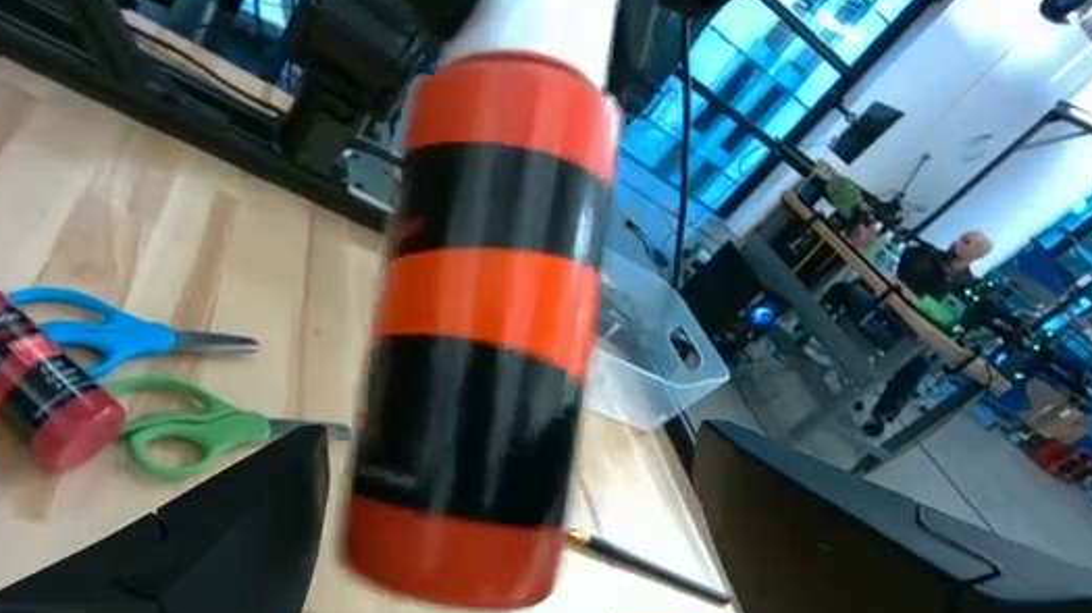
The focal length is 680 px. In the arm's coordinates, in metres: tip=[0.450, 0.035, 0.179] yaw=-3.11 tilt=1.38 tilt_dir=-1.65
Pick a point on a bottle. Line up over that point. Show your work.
Bottle: pixel (40, 391)
Spot straight below the gripper: (531, 458)
Error right in the image ≈ -0.107 m
Error up in the image ≈ 0.119 m
Image right, in the arm's axes = (cos(yaw), sin(yaw)) = (cos(-3.11), sin(-3.11)) = (-1.000, -0.032)
Image up, in the arm's axes = (-sin(yaw), cos(yaw)) = (0.032, -1.000)
Move = error right × image right + error up × image up = -0.107 × (-1.000, -0.032) + 0.119 × (0.032, -1.000) = (0.111, -0.116) m
Goal = tip + move = (0.450, 0.035) + (0.111, -0.116) = (0.561, -0.081) m
Length of the move = √(0.111² + (-0.116)²) = 0.161 m
Lined up to begin with (within 0.02 m)? 0.161 ≥ 0.02, so no
